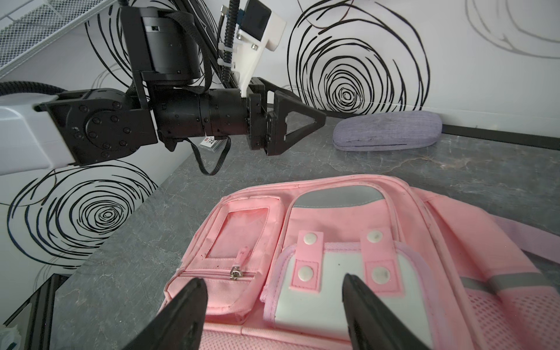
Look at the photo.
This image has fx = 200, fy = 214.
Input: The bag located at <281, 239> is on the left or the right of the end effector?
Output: Right
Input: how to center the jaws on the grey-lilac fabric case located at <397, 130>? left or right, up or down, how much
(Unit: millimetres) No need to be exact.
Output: Right by 197 mm and up by 7 mm
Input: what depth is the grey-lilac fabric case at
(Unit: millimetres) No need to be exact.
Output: 304 mm
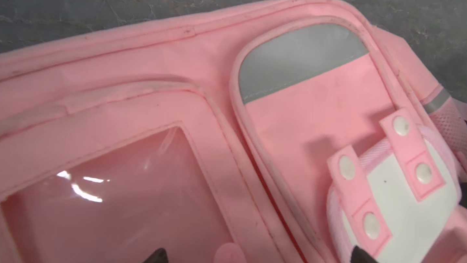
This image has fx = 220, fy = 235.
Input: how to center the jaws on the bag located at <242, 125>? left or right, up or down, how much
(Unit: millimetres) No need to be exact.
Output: Left by 9 mm and up by 38 mm
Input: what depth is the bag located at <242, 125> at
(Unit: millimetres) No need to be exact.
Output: 119 mm
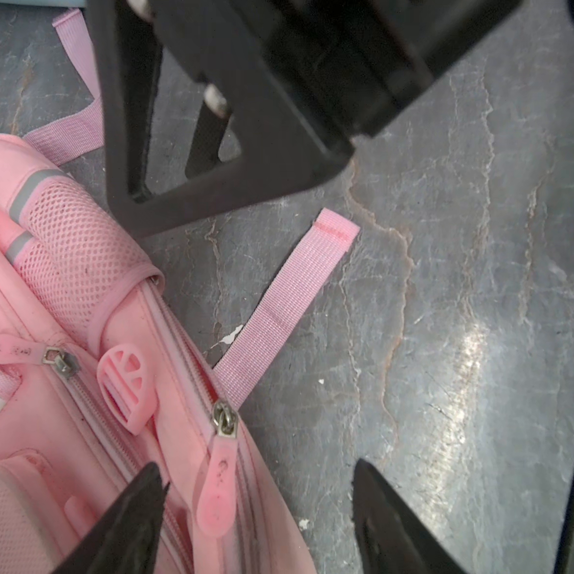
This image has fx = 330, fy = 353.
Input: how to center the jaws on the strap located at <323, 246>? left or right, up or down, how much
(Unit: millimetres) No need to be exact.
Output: Right by 42 mm and up by 19 mm
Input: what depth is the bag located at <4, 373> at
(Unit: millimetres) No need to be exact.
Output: 163 mm
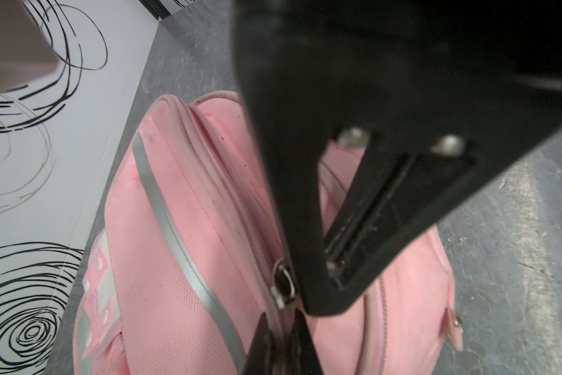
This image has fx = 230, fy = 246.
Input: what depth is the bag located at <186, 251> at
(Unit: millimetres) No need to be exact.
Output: 137 mm
